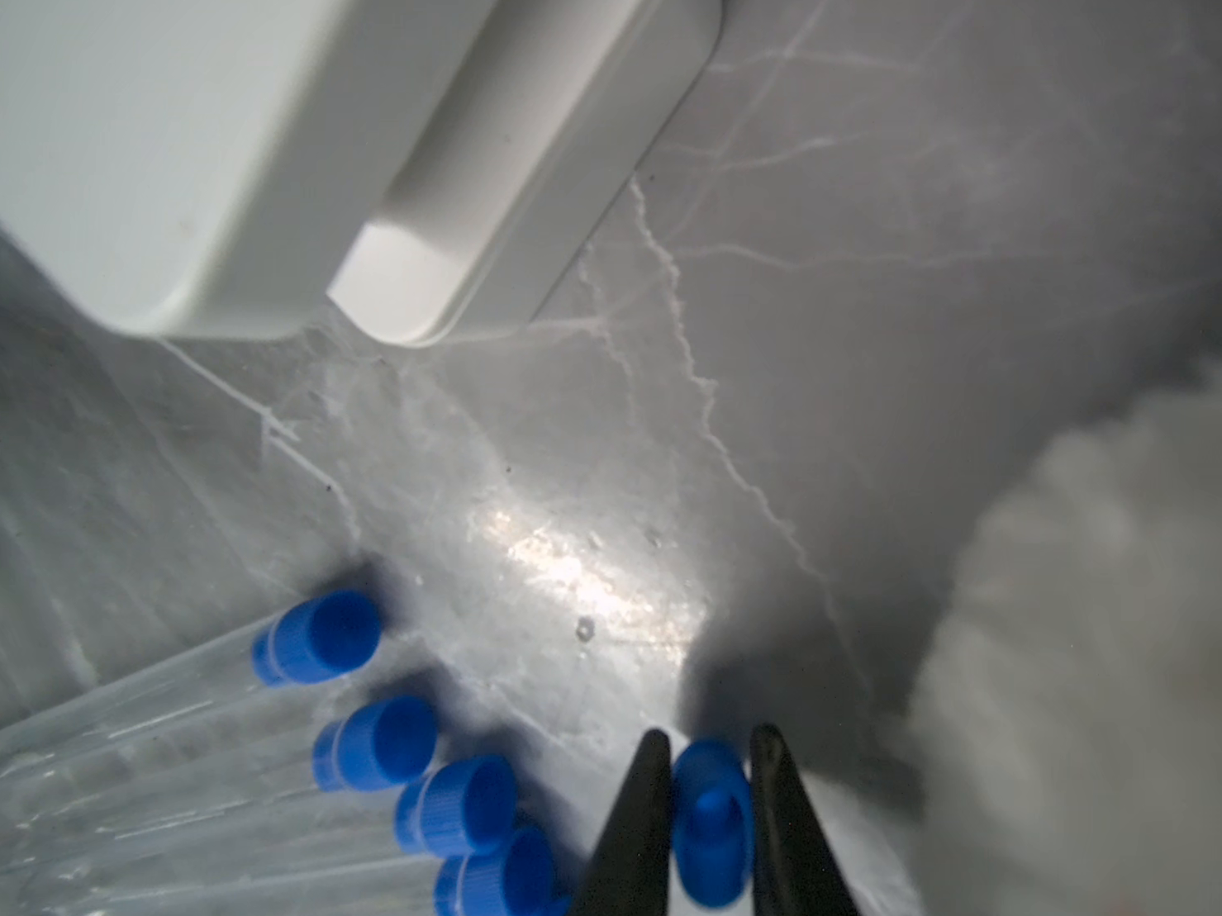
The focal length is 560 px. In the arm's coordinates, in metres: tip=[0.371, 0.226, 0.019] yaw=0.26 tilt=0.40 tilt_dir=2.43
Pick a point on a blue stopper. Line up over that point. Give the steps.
Blue stopper: at (710, 828)
Spot straight below the gripper: (698, 761)
Offset right in the picture ~ 0.003 m
Offset up in the picture ~ -0.009 m
Picture right, in the arm's axes = (cos(yaw), sin(yaw)) = (cos(0.26), sin(0.26)) = (0.966, 0.257)
Picture up, in the arm's axes = (-sin(yaw), cos(yaw)) = (-0.257, 0.966)
Move = offset right * picture right + offset up * picture up = 0.003 * (0.966, 0.257) + (-0.009) * (-0.257, 0.966) = (0.005, -0.008) m
Target = tip + move = (0.371, 0.226) + (0.005, -0.008) = (0.376, 0.218) m
Distance to move = sqrt(0.005**2 + (-0.008)**2) = 0.009 m
Lined up before moving (within 0.02 m)? 0.009 < 0.02, so yes
